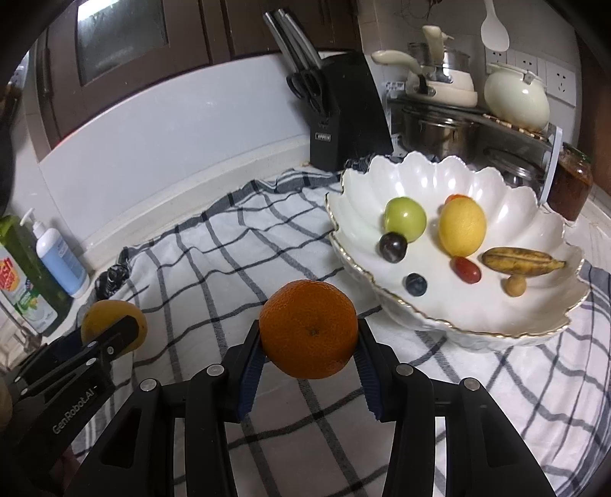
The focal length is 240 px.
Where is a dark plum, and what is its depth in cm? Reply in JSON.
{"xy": [393, 247], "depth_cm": 21.0}
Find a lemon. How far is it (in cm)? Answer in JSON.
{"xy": [462, 228], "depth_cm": 19.0}
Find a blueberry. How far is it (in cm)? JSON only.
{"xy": [415, 284], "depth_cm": 18.6}
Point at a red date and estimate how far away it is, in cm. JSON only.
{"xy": [467, 270], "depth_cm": 18.4}
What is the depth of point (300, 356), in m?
0.09
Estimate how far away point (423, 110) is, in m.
0.38
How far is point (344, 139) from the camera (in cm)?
36.6
